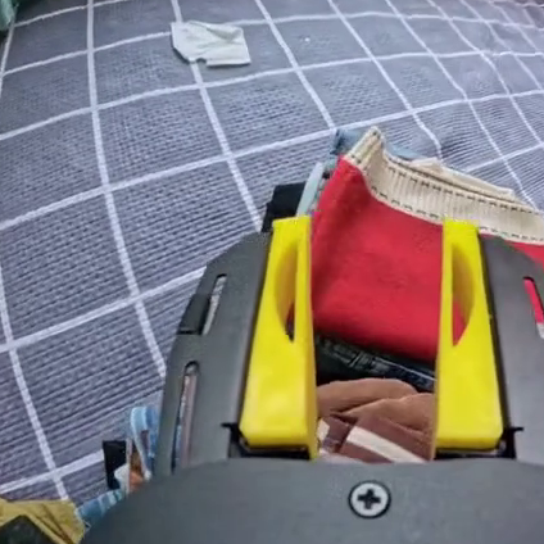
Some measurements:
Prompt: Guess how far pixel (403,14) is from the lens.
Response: It's about 121.4 cm away.

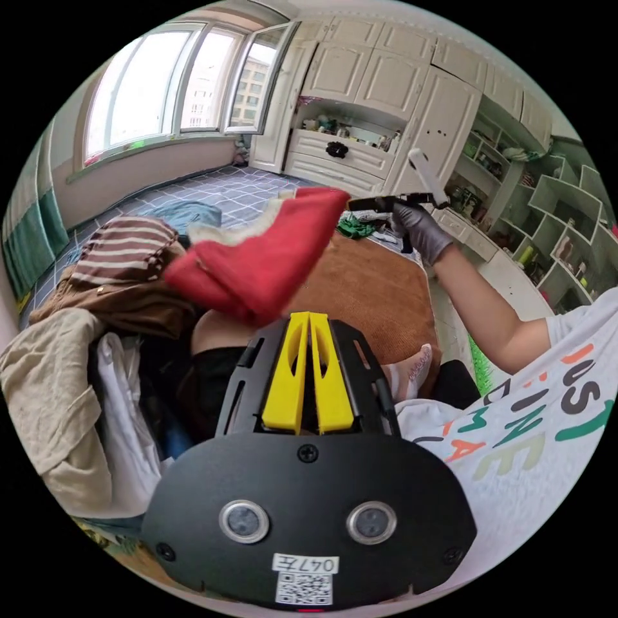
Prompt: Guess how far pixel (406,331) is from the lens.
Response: It's about 94.6 cm away.

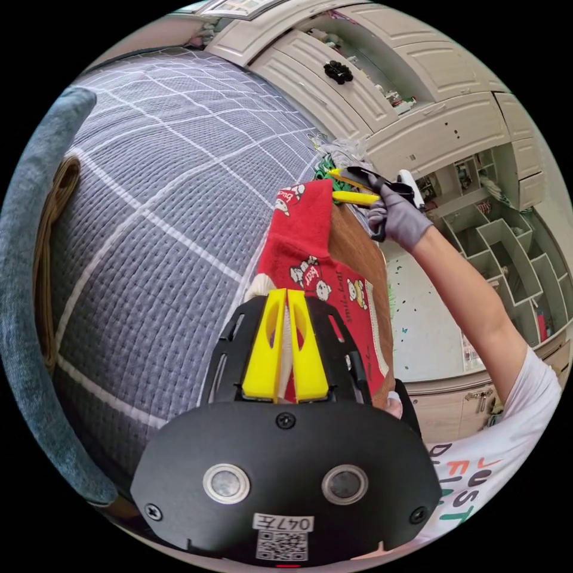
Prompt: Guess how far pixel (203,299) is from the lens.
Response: It's about 29.8 cm away.

